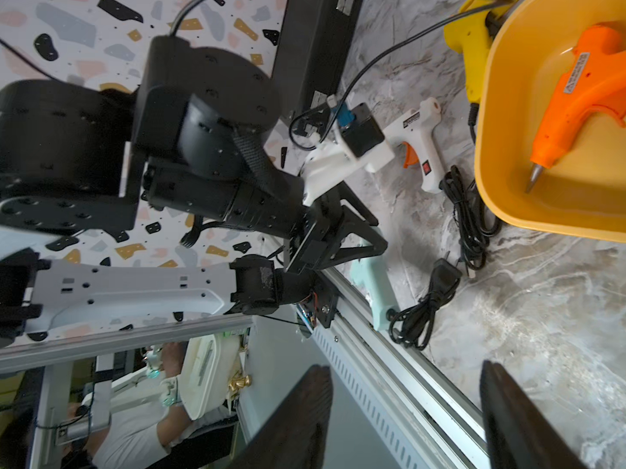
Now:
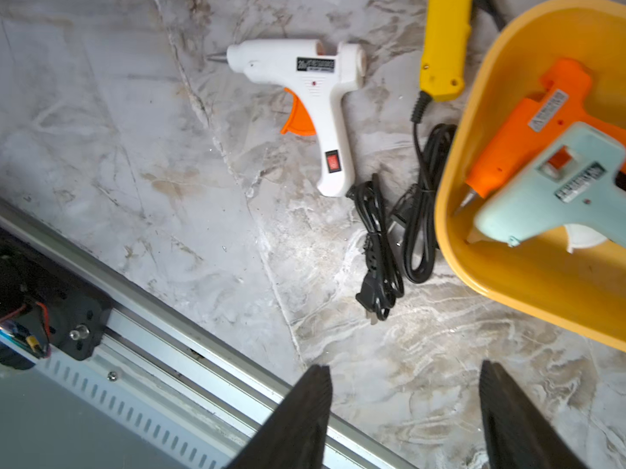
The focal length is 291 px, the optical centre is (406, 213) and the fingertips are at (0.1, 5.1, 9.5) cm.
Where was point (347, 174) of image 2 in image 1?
[436, 173]
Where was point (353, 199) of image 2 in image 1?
[441, 188]
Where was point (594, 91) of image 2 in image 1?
[624, 34]
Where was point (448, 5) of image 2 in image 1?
[472, 48]
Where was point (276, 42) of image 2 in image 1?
[396, 120]
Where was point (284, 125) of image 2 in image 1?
[405, 163]
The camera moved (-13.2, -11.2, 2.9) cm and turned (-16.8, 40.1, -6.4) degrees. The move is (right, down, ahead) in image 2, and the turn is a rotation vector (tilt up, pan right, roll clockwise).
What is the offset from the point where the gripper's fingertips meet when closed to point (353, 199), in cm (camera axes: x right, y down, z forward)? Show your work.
Match in image 1: (441, 188)
Lens distortion: small
Corrected for the turn = (441, 188) rotated by (16.8, -40.1, 6.4) degrees = (217, 71)
Disparity in x = 217 − 353 = -136 px
Pixels from centre = 217 − 406 = -189 px
Depth = (focal length × move right − pixels from centre × move ahead) / disparity = (291 × (-13.2) − (-189) × 2.9) / (-136) = (-3841.2 − (-548.1)) / (-136) = -3293.1 / (-136) = 24.2 cm
Right of the camera ≈ -4.5 cm
Down from the camera ≈ -1.0 cm
From the fingertips = (right, down, depth) − fingertips = (-4.5, -1.0, 24.2) − (0.1, 5.1, 9.5) = (-4.6, -6.1, 14.7) cm
Is that point where the fingertips would close? no
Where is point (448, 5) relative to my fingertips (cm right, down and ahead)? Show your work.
Match in image 1: (472, 48)
Lens distortion: small
Corrected for the turn = (472, 48) rotated by (16.8, -40.1, 6.4) degrees = (276, -117)
Disparity in x = 276 − 448 = -172 px
Pixels from centre = 276 − 406 = -130 px
Depth = (focal length × move right − pixels from centre × move ahead) / disparity = (291 × (-13.2) − (-130) × 2.9) / (-172) = (-3841.2 − (-377)) / (-172) = -3464.2 / (-172) = 20.1 cm
Right of the camera ≈ 2.9 cm
Down from the camera ≈ -13.4 cm
From the fingertips = (right, down, depth) − fingertips = (2.9, -13.4, 20.1) − (0.1, 5.1, 9.5) = (2.8, -18.5, 10.6) cm
Is that point where the fingertips would close? no
